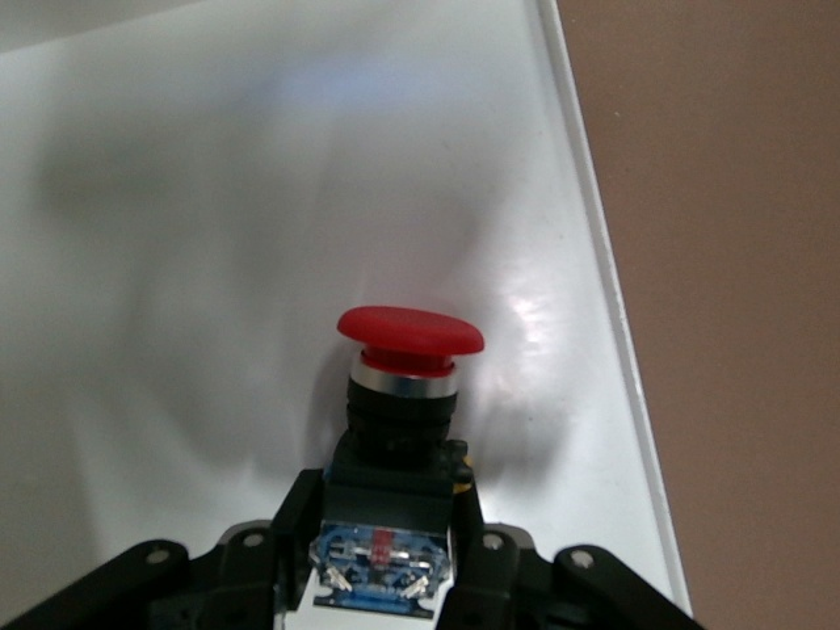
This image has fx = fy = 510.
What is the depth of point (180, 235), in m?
0.155
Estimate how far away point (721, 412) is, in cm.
29.7
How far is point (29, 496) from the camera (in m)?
0.161
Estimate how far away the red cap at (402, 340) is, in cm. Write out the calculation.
True span ~ 3.6 cm
Edges: (343, 333), (480, 350)
Span in pixels = sqrt((480 - 343)**2 + (350 - 333)**2) = 138 px
Depth = focal length * true span / span in pixels = 510 * 3.6 / 138 = 13.3 cm
